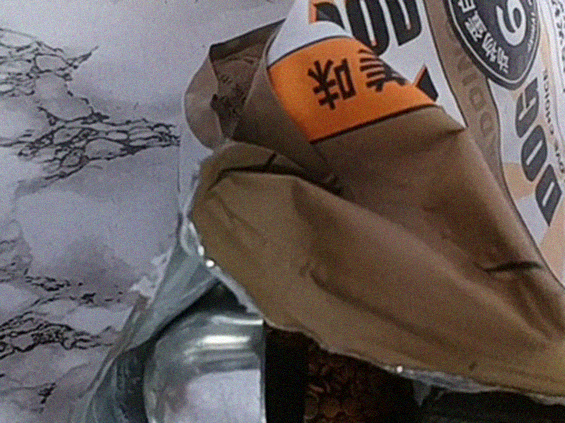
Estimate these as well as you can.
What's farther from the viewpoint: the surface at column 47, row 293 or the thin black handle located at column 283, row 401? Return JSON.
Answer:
{"value": "surface at column 47, row 293"}
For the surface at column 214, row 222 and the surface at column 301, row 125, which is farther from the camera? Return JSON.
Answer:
{"value": "surface at column 301, row 125"}
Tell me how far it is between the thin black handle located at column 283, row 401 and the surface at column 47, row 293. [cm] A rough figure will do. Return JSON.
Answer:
{"value_cm": 9}
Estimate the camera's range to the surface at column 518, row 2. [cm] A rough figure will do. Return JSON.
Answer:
{"value_cm": 14}
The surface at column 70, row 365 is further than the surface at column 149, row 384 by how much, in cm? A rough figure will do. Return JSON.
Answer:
{"value_cm": 3}
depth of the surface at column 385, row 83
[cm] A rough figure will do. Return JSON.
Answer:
{"value_cm": 8}
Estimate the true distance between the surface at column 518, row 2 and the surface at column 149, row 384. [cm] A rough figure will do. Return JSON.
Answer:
{"value_cm": 17}
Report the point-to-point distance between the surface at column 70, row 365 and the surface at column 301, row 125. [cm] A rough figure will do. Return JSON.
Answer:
{"value_cm": 11}
